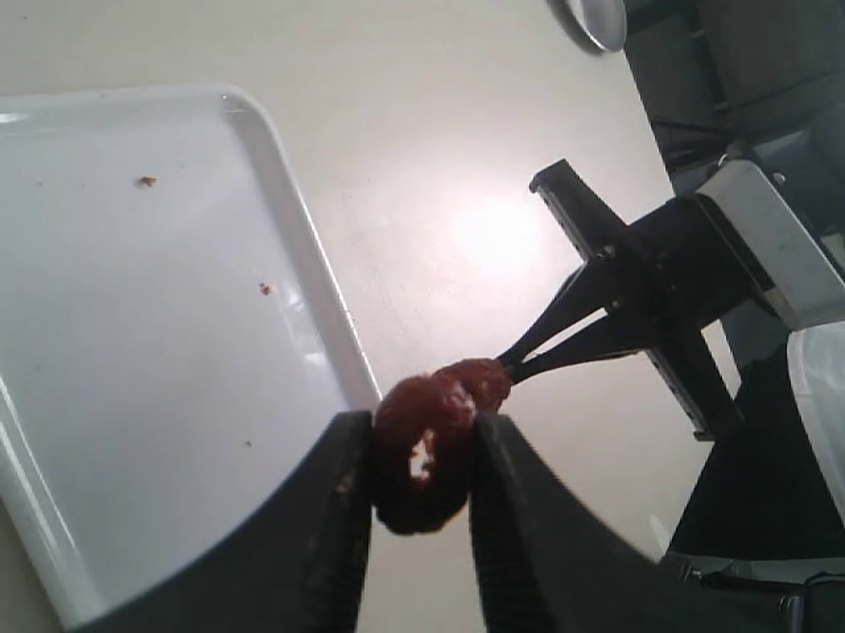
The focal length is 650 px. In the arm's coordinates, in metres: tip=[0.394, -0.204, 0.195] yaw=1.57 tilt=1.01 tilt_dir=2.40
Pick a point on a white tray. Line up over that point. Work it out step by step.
White tray: at (168, 389)
Going straight down, the gripper lands at: (26, 480)
Offset right in the image: about 0.052 m
Offset up in the image: about 0.041 m
Image right, in the arm's axes = (cos(yaw), sin(yaw)) = (cos(1.57), sin(1.57)) = (0.001, 1.000)
Image up, in the arm's axes = (-sin(yaw), cos(yaw)) = (-1.000, 0.001)
Move = offset right * image right + offset up * image up = 0.052 * (0.001, 1.000) + 0.041 * (-1.000, 0.001) = (-0.041, 0.052) m
Goal = tip + move = (0.394, -0.204) + (-0.041, 0.052) = (0.353, -0.152) m
Length of the move = sqrt((-0.041)^2 + 0.052^2) = 0.066 m
Lined up already (within 0.02 m)? 0.066 >= 0.02, so no
